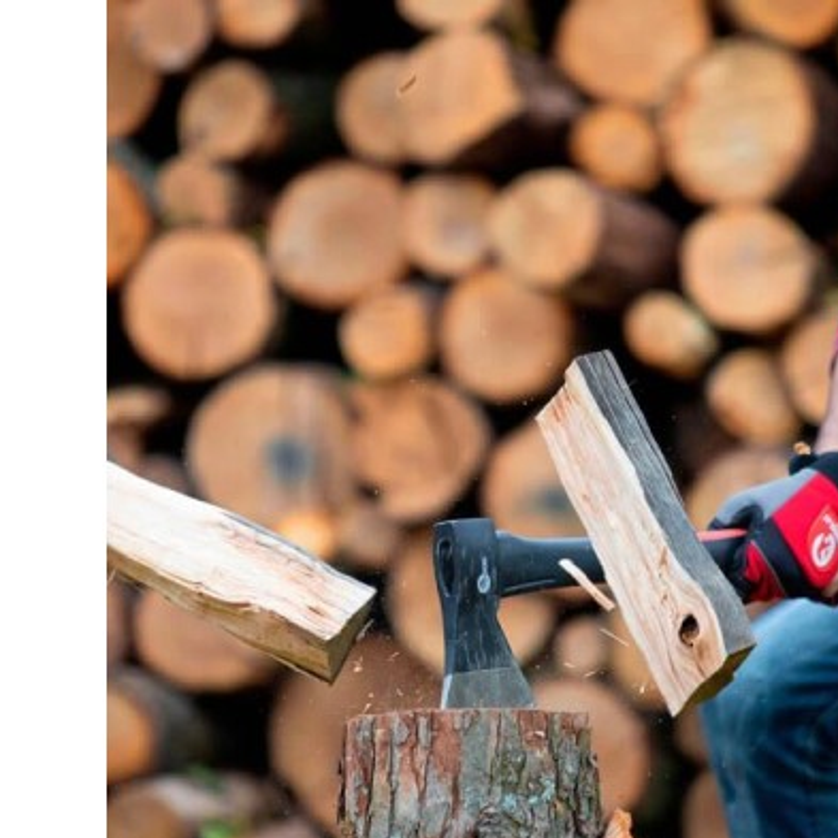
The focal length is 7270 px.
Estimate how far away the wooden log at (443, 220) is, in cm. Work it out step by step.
Edges: (448, 174), (448, 279)
Actual size ≈ 13.9 cm
Apparent size = 279 − 174 = 105 px
Distance = focal length × actual size / apparent size = 7270 × 13.9 / 105 = 962.4 cm
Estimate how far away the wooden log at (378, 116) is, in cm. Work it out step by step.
Edges: (388, 52), (384, 165)
Actual size ≈ 15.0 cm
Apparent size = √((388 − 384)² + (165 − 52)²) = 113 px
Distance = focal length × actual size / apparent size = 7270 × 15.0 / 113 = 965.0 cm
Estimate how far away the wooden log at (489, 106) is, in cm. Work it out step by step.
Edges: (398, 101), (579, 101)
Actual size ≈ 23.8 cm
Apparent size = 579 − 398 = 181 px
Distance = focal length × actual size / apparent size = 7270 × 23.8 / 181 = 955.9 cm
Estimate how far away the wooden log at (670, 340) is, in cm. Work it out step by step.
Edges: (630, 304), (705, 367)
Actual size ≈ 12.8 cm
Apparent size = √((705 − 630)² + (367 − 304)²) = 98 px
Distance = focal length × actual size / apparent size = 7270 × 12.8 / 98 = 949.6 cm
